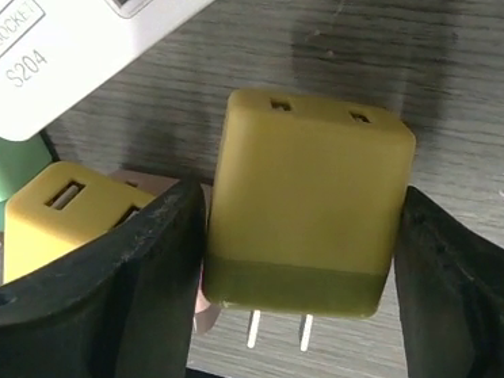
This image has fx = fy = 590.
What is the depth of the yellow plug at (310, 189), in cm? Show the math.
Actual size ≈ 4.8 cm
Edge pixels: (291, 311), (325, 99)
Apparent size = √((325 − 291)² + (311 − 99)²) = 215 px
Depth = focal length × actual size ÷ apparent size = 590 × 4.8 ÷ 215 = 13.2 cm
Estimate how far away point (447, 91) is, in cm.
14.5
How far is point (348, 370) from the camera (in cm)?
22.2
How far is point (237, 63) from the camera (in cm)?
15.7
